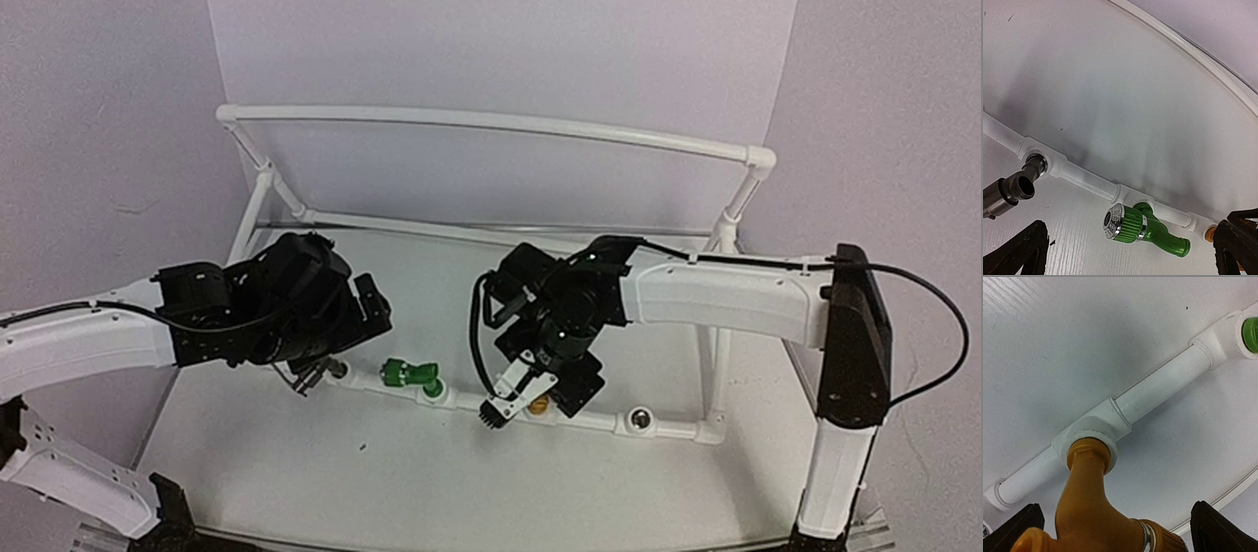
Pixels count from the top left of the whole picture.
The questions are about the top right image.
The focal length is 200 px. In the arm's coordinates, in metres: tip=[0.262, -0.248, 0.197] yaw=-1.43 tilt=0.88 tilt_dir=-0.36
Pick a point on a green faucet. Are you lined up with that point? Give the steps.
Green faucet: pixel (1140, 227)
Spot straight below the gripper: (1064, 204)
Gap right in the image ~ 0.050 m
Gap up in the image ~ -0.013 m
Image right, in the arm's axes = (cos(yaw), sin(yaw)) = (cos(-1.43), sin(-1.43)) = (0.140, -0.990)
Image up, in the arm's axes = (-sin(yaw), cos(yaw)) = (0.990, 0.140)
Move = gap right * image right + gap up * image up = 0.050 * (0.140, -0.990) + (-0.013) * (0.990, 0.140) = (-0.006, -0.051) m
New position = tip + move = (0.262, -0.248) + (-0.006, -0.051) = (0.256, -0.299) m
Distance to move = sqrt((-0.006)**2 + (-0.051)**2) = 0.051 m
Lined up (within 0.02 m)? 0.051 >= 0.02, so no
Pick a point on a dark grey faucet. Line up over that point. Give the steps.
Dark grey faucet: pixel (1008, 193)
Spot straight below the gripper: (1064, 204)
Gap right in the image ~ -0.070 m
Gap up in the image ~ 0.015 m
Image right, in the arm's axes = (cos(yaw), sin(yaw)) = (cos(-1.43), sin(-1.43)) = (0.140, -0.990)
Image up, in the arm's axes = (-sin(yaw), cos(yaw)) = (0.990, 0.140)
Move = gap right * image right + gap up * image up = -0.070 * (0.140, -0.990) + 0.015 * (0.990, 0.140) = (0.005, 0.071) m
New position = tip + move = (0.262, -0.248) + (0.005, 0.071) = (0.267, -0.177) m
Distance to move = sqrt(0.005**2 + 0.071**2) = 0.071 m
Lined up before the move (within 0.02 m)? 0.071 >= 0.02, so no
